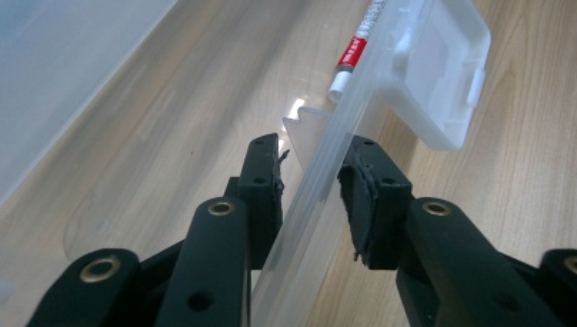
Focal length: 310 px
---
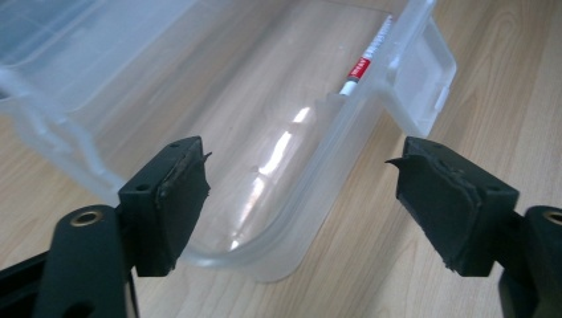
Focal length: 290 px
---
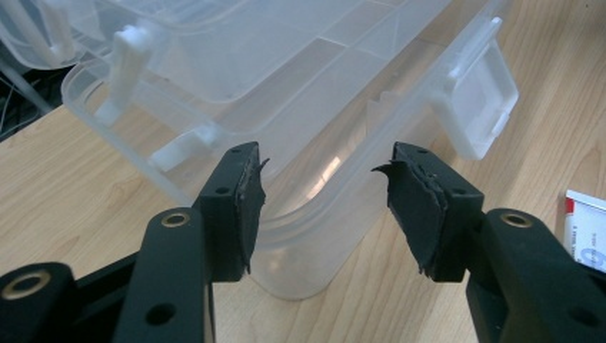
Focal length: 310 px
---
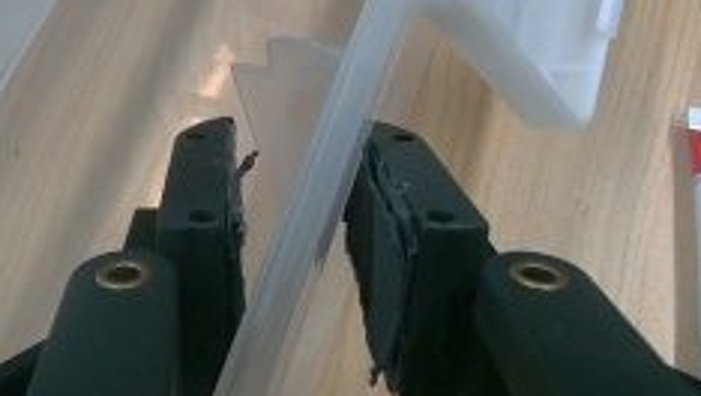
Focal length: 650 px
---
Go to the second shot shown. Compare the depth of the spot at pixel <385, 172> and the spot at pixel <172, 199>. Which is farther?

The spot at pixel <385, 172>

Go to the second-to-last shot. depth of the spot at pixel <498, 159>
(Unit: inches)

9.3 inches

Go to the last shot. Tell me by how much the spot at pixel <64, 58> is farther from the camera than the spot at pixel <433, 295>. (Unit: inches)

5.1 inches

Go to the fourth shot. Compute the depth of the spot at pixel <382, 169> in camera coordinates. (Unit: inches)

3.8 inches

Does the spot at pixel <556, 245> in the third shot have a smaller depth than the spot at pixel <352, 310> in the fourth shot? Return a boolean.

True

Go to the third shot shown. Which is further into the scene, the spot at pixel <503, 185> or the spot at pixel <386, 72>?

The spot at pixel <386, 72>

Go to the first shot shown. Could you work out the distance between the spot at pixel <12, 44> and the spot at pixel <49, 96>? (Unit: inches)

4.1 inches

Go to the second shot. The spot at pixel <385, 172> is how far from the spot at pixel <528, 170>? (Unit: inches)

3.9 inches

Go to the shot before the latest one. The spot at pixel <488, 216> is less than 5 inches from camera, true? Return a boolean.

True

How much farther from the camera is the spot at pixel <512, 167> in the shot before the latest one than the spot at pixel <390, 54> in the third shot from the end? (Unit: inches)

3.1 inches

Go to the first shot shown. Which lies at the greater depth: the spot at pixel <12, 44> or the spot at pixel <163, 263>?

The spot at pixel <12, 44>

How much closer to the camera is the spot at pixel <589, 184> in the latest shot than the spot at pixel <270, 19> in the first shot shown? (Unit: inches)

3.0 inches

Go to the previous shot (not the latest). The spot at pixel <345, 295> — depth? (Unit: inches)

7.4 inches

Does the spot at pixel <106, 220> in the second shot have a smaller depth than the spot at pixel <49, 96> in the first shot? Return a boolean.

True

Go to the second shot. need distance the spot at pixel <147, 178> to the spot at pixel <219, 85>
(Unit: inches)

9.7 inches

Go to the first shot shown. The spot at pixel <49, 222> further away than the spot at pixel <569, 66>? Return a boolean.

True

